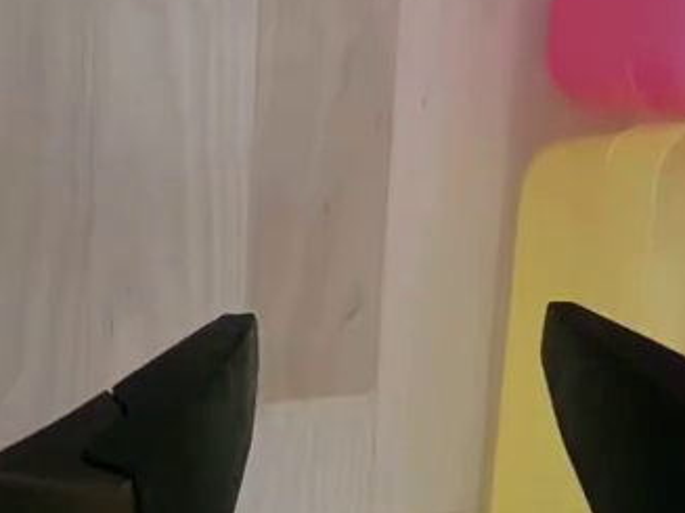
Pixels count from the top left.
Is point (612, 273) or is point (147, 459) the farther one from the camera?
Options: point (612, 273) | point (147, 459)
point (612, 273)
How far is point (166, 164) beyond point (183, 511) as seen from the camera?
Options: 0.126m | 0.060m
0.126m
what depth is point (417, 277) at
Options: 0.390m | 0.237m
0.237m
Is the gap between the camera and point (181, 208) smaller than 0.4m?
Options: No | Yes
Yes
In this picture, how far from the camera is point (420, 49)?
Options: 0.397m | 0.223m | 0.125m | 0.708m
0.223m
